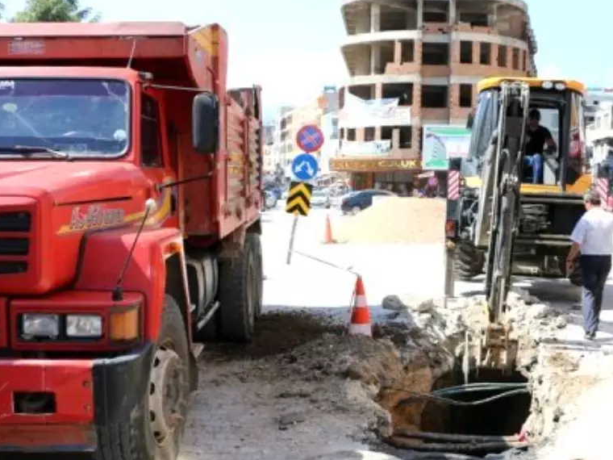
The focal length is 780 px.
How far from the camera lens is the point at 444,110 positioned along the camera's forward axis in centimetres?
5498

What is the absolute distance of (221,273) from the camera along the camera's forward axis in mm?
7833

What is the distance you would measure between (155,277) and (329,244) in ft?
54.5

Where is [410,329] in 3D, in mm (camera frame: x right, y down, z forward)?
(1190, 1143, 8937)

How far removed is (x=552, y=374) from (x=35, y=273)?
195 inches

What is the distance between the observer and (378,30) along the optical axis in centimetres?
5715

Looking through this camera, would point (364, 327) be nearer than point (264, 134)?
Yes

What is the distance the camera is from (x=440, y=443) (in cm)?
614

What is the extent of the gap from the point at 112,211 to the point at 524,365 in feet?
17.5

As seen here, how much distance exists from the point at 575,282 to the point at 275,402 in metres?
6.01

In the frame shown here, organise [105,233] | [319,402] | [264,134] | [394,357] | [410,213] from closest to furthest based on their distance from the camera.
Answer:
1. [105,233]
2. [319,402]
3. [394,357]
4. [264,134]
5. [410,213]

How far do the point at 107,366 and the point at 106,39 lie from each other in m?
2.78

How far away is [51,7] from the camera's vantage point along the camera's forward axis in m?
24.7

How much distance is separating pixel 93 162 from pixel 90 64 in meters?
1.15

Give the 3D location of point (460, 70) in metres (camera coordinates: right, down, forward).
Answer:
(10.89, -11.23, 54.68)

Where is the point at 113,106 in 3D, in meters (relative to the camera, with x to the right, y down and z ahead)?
(-1.22, -0.79, 5.08)

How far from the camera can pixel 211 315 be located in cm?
726

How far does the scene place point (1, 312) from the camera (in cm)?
380

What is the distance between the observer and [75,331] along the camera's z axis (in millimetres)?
3806

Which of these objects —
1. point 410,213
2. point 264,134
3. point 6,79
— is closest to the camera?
point 6,79

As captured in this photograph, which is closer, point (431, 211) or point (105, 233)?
point (105, 233)

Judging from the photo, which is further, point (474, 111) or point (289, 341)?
point (474, 111)

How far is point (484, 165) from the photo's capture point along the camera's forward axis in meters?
8.66
